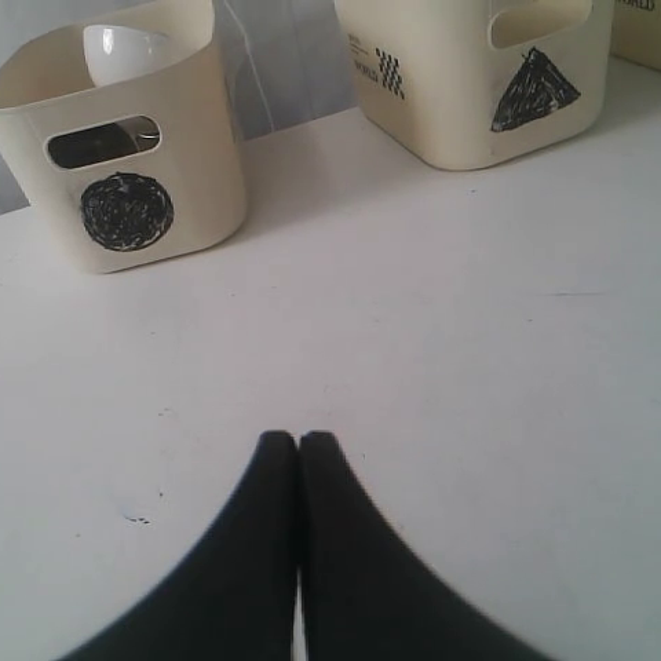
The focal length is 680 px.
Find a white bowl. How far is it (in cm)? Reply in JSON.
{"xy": [120, 54], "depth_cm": 51.6}
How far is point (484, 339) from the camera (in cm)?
36.8
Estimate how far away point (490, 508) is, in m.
0.28
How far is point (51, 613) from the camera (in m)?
0.28
